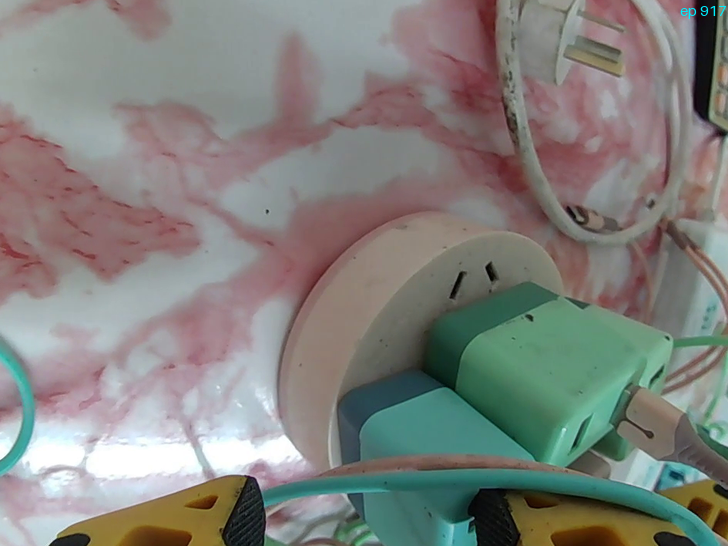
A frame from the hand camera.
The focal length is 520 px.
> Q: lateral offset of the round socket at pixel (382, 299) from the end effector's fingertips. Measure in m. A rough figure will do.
0.01 m to the right
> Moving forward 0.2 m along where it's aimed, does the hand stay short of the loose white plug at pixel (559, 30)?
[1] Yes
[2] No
2
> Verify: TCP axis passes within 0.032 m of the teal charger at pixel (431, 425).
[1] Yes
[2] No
1
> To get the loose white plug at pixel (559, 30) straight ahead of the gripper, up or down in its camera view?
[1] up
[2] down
1
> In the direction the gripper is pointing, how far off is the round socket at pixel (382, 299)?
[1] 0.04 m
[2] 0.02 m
1
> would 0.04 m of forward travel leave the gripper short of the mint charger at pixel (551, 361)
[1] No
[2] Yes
1
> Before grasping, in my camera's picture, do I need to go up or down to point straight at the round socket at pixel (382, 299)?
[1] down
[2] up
2
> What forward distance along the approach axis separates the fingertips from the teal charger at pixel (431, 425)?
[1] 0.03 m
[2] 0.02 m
2
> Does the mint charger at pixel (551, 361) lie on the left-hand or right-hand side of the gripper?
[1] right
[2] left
1
